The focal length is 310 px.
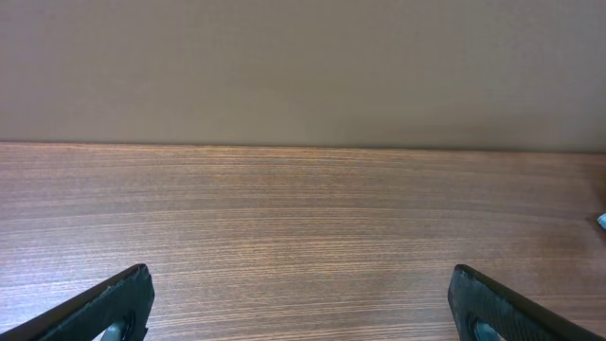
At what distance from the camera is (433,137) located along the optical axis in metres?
0.436

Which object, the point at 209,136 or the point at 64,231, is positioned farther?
the point at 209,136

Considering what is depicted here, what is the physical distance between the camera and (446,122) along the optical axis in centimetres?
40.8

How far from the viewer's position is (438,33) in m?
0.291

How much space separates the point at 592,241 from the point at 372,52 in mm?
381

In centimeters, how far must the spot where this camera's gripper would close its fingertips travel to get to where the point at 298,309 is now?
23.9

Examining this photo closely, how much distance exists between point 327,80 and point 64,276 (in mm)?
335

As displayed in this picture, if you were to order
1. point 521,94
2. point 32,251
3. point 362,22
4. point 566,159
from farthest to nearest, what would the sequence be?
point 566,159
point 521,94
point 32,251
point 362,22

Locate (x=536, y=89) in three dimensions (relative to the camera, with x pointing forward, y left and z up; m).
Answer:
(0.364, -0.279, 0.098)

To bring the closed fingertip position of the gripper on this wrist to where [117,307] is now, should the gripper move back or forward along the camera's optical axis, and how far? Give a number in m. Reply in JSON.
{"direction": "back", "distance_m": 0.018}

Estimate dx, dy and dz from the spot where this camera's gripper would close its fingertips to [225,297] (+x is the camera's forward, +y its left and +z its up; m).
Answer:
(0.212, 0.077, -0.094)

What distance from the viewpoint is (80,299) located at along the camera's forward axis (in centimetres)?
6.9

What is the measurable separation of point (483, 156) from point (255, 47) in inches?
14.74

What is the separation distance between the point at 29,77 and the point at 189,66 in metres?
0.163

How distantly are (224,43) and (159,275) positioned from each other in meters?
0.240

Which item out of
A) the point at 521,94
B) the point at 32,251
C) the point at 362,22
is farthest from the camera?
the point at 521,94

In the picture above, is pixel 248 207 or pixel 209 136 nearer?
pixel 248 207

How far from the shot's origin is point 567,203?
428mm

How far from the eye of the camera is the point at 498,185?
43.4 cm

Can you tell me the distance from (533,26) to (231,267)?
0.384 m

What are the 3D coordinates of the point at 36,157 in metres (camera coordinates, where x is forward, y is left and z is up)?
(0.379, 0.333, 0.017)

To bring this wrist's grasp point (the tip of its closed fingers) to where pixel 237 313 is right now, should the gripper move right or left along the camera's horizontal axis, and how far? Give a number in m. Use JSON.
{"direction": "left", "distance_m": 0.064}

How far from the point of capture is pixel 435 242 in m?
0.369

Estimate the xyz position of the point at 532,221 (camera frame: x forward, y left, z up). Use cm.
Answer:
(40.3, -30.4, -6.6)

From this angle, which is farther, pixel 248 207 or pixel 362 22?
pixel 248 207

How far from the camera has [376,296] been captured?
1.064ft

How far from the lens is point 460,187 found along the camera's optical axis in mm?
424
